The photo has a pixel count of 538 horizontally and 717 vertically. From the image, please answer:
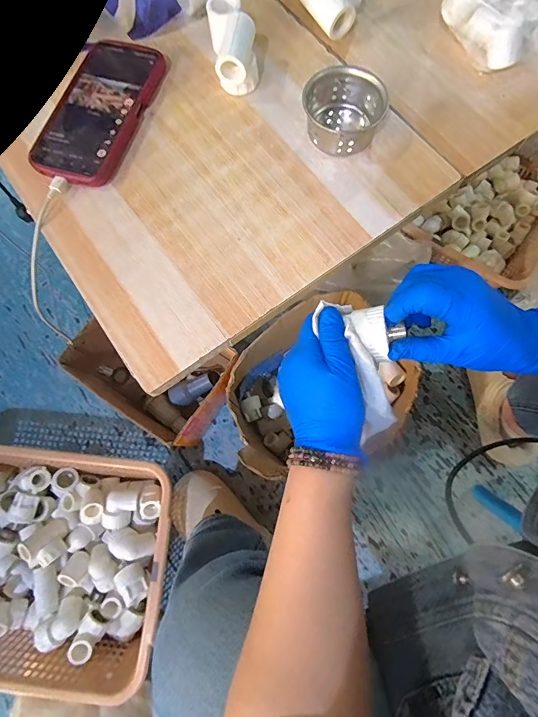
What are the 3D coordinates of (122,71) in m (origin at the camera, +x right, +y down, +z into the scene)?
(-0.162, -0.317, 0.418)

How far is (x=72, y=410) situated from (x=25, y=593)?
325 millimetres

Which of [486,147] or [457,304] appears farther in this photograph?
[486,147]

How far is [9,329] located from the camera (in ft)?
2.826

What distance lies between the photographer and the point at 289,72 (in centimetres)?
39.8

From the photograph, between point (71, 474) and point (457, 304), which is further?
point (71, 474)

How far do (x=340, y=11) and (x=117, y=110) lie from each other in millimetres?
249

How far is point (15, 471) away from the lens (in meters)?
0.760

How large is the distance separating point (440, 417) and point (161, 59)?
0.717 metres

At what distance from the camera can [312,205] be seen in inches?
13.81

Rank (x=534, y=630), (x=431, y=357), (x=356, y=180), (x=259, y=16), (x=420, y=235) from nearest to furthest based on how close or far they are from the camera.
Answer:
1. (x=534, y=630)
2. (x=431, y=357)
3. (x=356, y=180)
4. (x=259, y=16)
5. (x=420, y=235)

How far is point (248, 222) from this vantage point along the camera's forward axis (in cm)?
34.8

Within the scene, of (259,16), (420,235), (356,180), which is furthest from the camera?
(420,235)

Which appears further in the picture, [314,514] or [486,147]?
[486,147]

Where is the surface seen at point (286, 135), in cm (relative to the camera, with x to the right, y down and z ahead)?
(1.7, -21.9, 37.1)

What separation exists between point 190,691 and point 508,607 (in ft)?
0.704

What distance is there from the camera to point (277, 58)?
0.403 metres

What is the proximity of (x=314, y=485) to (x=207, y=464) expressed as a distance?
1.694 ft

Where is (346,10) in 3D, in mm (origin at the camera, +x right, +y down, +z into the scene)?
(80, -358, 384)

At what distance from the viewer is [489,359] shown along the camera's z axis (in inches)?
11.55

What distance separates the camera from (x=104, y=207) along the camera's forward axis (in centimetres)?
35.9

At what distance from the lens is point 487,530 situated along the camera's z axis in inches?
27.62

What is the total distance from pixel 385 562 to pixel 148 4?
85.9cm
